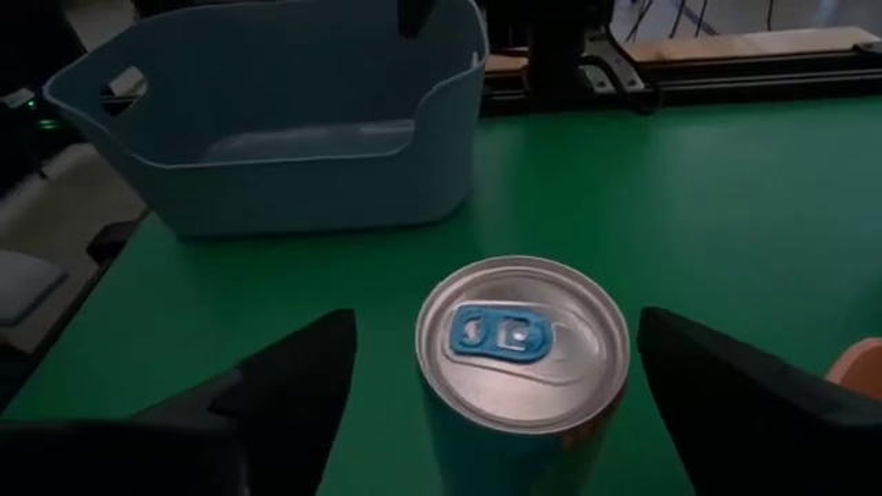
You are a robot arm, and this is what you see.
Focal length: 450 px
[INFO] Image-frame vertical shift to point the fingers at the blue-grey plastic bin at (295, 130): up
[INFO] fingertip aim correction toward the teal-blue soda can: right 0.008 meters and down 0.003 meters
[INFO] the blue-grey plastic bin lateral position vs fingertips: left 0.164 meters
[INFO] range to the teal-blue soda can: 0.107 meters
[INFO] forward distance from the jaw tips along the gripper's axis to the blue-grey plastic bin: 0.374 meters
